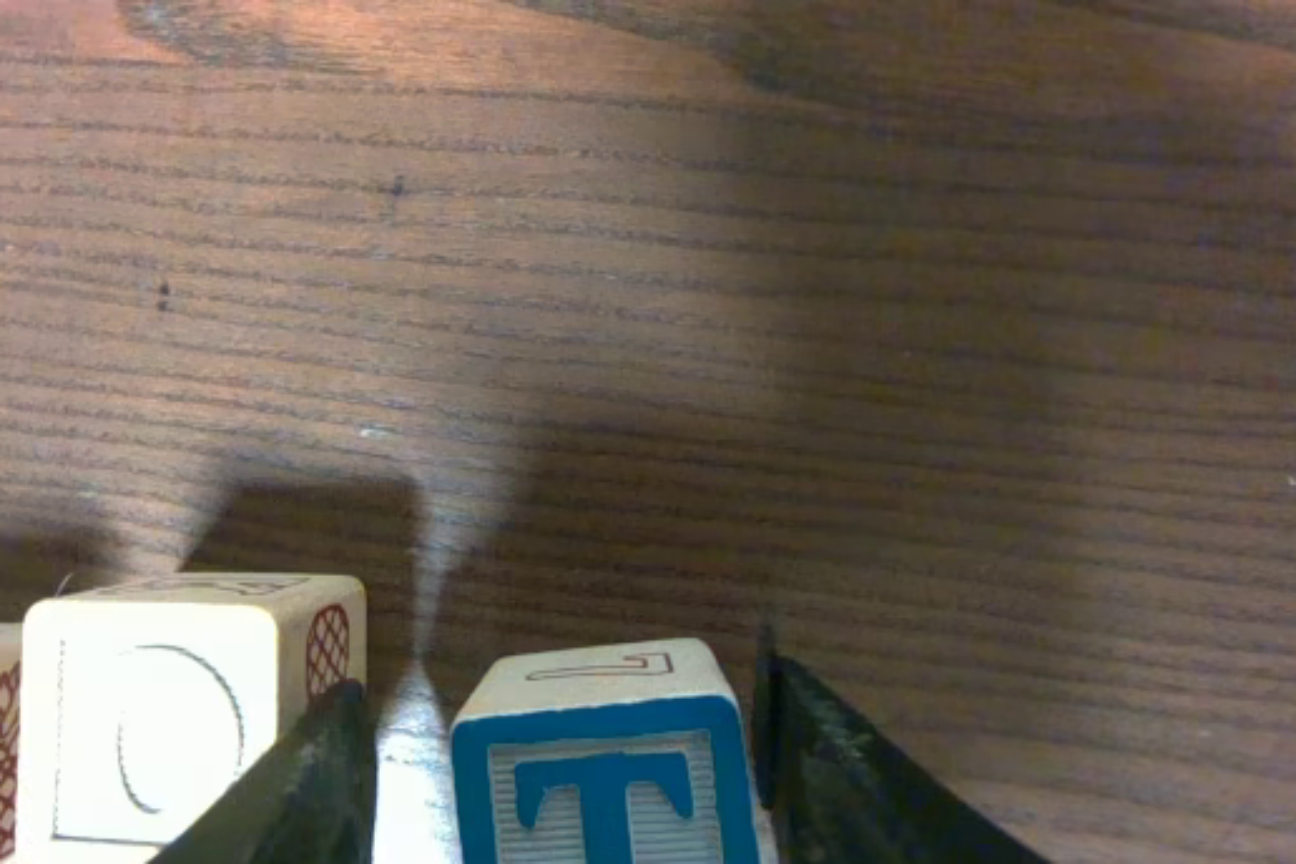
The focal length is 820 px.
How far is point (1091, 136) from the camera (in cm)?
11.0
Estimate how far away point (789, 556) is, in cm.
11.1
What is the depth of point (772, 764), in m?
0.087
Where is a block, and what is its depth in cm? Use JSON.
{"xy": [596, 739], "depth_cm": 7.9}
